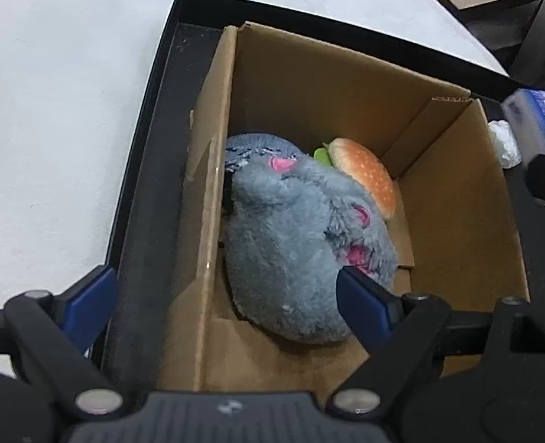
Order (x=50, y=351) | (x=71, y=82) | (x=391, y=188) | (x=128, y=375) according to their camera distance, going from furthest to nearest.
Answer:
1. (x=71, y=82)
2. (x=391, y=188)
3. (x=128, y=375)
4. (x=50, y=351)

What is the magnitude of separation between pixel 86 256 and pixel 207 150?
10.4 cm

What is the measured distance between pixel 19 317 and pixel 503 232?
203mm

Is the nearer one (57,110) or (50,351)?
(50,351)

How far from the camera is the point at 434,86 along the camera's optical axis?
0.726ft

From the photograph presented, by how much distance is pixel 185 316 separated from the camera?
0.144 metres

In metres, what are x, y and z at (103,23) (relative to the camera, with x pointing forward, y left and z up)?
(0.307, 0.133, 0.156)

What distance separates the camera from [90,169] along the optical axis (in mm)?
247

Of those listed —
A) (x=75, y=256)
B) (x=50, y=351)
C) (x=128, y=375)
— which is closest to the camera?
(x=50, y=351)

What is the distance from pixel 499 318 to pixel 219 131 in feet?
0.378

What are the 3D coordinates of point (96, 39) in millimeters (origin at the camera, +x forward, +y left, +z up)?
(298, 134, 138)

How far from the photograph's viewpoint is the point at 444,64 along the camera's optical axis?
1.154ft

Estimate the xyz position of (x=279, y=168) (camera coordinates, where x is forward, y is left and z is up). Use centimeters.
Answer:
(19.8, -0.3, 2.4)

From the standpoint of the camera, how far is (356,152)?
0.251m

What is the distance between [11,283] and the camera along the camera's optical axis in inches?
7.95

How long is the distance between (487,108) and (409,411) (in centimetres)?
39.1

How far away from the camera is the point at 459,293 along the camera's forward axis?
0.718 feet

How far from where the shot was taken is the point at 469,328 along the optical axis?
90mm

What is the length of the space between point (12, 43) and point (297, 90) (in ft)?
0.743

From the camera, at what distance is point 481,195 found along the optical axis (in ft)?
0.704

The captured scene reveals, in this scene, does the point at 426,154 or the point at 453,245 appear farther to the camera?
the point at 426,154

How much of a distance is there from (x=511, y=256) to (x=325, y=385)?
110mm

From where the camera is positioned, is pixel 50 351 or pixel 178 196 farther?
pixel 178 196
